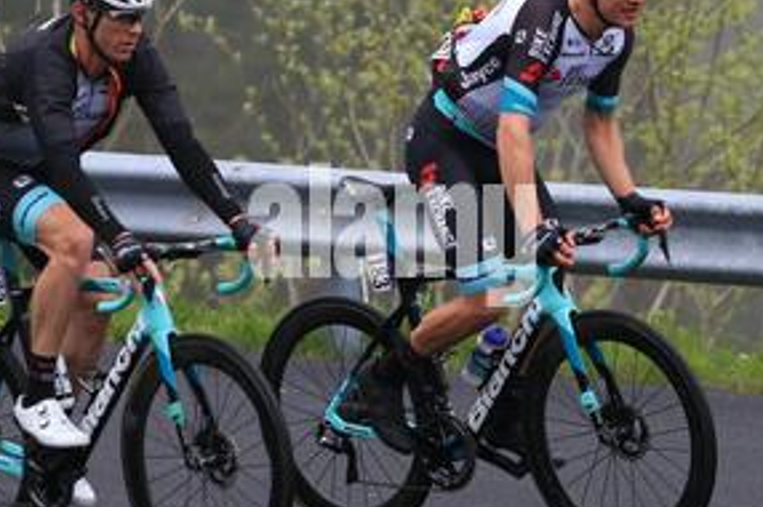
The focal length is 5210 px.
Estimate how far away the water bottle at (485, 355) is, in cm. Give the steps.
Edge pixels: (501, 324), (470, 385)
Real size ≈ 19.9 cm
Size in the image = √((501 − 470)² + (385 − 324)²) = 68 px
Distance from the camera = focal length × real size ÷ size in the image = 5210 × 19.9 ÷ 68 = 1524.7 cm
